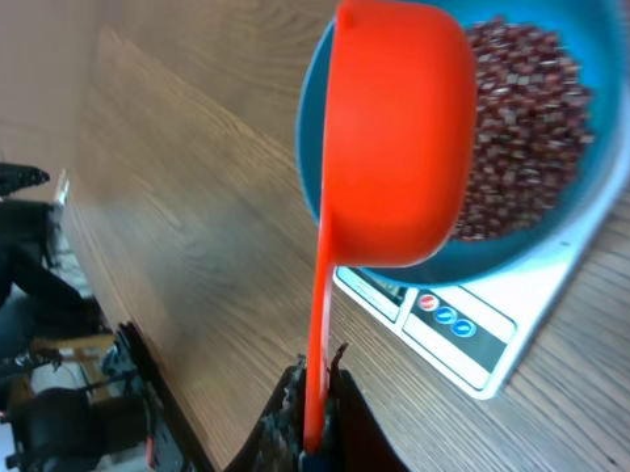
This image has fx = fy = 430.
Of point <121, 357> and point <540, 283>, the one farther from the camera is point <121, 357>.
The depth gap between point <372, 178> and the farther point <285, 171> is 13.1 inches.
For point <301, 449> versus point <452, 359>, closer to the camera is point <301, 449>.
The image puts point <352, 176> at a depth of 3.5 inches.
